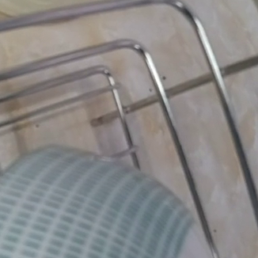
- How far into the scene is the spot at (x=239, y=88), counting from the camera (cm)? Roughly is fine.
= 26
- The spot at (x=57, y=109) to the spot at (x=196, y=56), how far (cm)? Roughly is fine.
= 10
- Camera-to-spot at (x=105, y=134) range (cm)? Roughly is fine.
= 21
- Is it the case that the spot at (x=78, y=113) is closer to the camera than the spot at (x=196, y=56)? Reply YES or NO.
= YES
- Could you estimate how far the spot at (x=142, y=62) is from the camera (cm)? Roughly is fine.
= 22
- camera to the spot at (x=57, y=109) longer than camera to the spot at (x=187, y=44)? Reply YES or NO.
= NO
